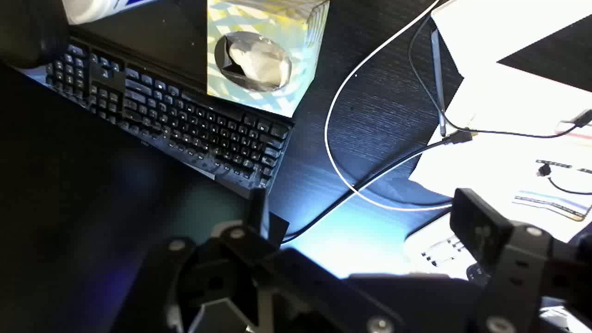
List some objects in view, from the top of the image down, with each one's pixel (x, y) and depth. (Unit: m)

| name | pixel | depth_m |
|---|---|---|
| white paper | [476, 33] | 0.421 |
| grey pen | [434, 34] | 0.437 |
| tissue box | [262, 54] | 0.383 |
| white paper | [256, 61] | 0.386 |
| black keyboard | [242, 148] | 0.579 |
| white paper | [497, 167] | 0.521 |
| white power strip | [435, 248] | 0.618 |

